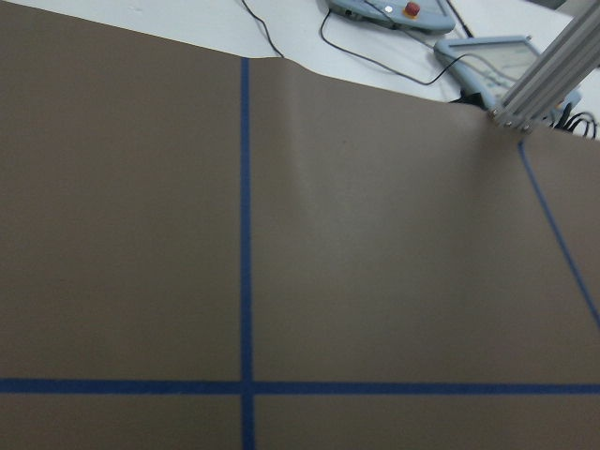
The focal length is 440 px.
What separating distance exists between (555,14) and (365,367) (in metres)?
1.329

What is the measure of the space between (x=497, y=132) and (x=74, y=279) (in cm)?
56.9

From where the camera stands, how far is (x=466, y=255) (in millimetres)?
481

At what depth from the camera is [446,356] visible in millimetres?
405

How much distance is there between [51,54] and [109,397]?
1.164 ft

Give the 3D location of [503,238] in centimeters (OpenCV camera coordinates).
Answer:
(24.0, 1.3, 51.3)

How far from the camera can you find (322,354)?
1.211 feet

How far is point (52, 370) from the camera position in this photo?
30.3 cm

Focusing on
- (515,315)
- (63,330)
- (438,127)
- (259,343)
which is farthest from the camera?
(438,127)

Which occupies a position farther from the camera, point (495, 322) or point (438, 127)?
point (438, 127)

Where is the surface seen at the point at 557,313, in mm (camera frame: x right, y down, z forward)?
(281, 94, 476)

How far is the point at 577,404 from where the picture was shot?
0.420 metres

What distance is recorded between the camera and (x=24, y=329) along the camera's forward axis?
311 millimetres

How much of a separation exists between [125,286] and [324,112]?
1.027 feet

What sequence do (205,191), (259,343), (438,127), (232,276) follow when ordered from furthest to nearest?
(438,127) > (205,191) > (232,276) > (259,343)

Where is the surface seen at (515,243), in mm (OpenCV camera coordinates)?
(254, 19, 515)

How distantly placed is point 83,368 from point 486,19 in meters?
1.162

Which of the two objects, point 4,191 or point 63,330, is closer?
point 63,330

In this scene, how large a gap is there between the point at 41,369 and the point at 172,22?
1.918ft

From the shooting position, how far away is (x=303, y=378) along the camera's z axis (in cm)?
35.4

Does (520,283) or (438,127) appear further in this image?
(438,127)

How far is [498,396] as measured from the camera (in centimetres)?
39.9

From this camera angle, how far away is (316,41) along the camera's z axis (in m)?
0.795
